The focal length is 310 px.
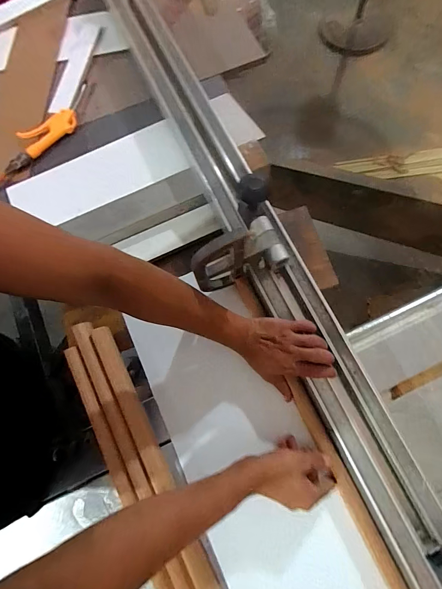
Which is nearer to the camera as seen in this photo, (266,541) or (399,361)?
(266,541)

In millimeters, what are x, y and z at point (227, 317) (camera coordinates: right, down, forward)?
(9, 33, 461)

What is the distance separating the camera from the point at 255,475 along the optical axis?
398 mm

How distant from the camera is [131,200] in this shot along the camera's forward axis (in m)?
0.624

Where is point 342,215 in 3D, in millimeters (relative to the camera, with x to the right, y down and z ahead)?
(470, -307, 1209)

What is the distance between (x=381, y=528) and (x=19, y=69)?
3.885ft

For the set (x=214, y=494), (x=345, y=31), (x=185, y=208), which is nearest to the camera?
(x=214, y=494)

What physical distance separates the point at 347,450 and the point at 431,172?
5.305ft

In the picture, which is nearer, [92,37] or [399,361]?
[399,361]

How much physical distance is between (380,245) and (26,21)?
4.610 ft

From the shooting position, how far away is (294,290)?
504 mm

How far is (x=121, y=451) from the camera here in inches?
19.12

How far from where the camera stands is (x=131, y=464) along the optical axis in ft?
1.570

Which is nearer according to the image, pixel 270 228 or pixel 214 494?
pixel 214 494

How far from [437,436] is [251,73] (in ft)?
6.895

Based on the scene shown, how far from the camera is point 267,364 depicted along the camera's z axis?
0.468 meters

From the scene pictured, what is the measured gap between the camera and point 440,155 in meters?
1.525

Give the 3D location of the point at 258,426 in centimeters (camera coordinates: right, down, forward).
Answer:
(6.1, 21.3, 50.4)

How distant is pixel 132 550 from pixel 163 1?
1.171m

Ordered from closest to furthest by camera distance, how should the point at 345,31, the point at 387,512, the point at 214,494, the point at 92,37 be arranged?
the point at 214,494 → the point at 387,512 → the point at 92,37 → the point at 345,31

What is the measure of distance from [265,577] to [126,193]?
27.13 inches

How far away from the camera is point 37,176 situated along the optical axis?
0.661 m

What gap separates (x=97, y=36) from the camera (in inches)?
30.38
